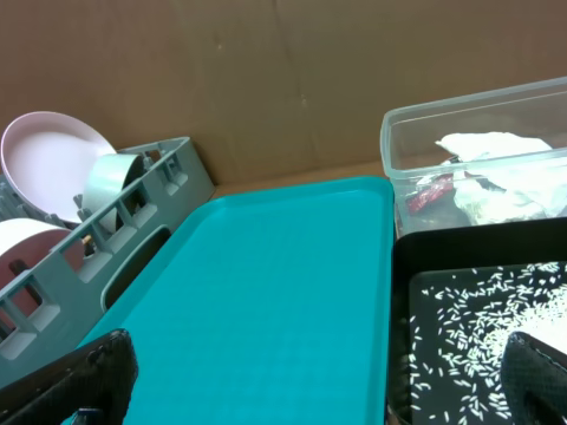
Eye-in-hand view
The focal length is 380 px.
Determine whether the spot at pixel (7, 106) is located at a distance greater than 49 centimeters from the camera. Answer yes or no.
yes
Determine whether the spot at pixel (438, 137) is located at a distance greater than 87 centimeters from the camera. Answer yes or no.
no
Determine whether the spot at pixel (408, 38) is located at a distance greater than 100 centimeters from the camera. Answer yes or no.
no
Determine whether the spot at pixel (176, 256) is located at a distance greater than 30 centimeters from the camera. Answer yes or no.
yes
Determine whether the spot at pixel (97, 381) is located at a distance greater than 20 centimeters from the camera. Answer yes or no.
no
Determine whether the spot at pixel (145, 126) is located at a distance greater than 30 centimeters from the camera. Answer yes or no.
yes
